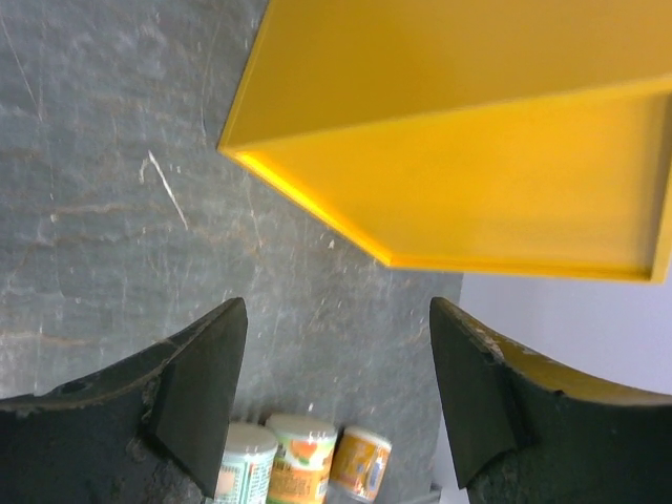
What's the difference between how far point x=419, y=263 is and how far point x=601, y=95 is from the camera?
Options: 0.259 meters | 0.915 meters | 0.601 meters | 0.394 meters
0.394 meters
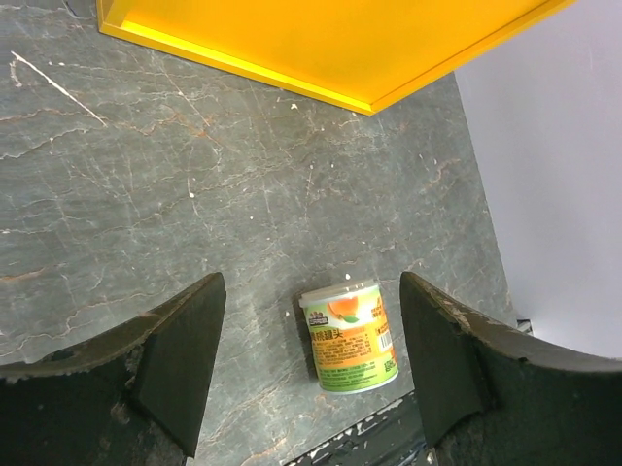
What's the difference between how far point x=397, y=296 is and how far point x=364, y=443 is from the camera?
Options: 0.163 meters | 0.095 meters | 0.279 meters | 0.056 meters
0.095 meters
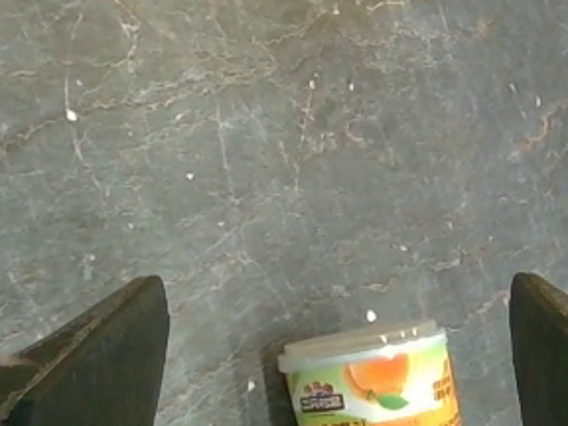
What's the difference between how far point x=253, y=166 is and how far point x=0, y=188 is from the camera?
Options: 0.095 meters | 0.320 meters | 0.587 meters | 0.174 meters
0.095 meters
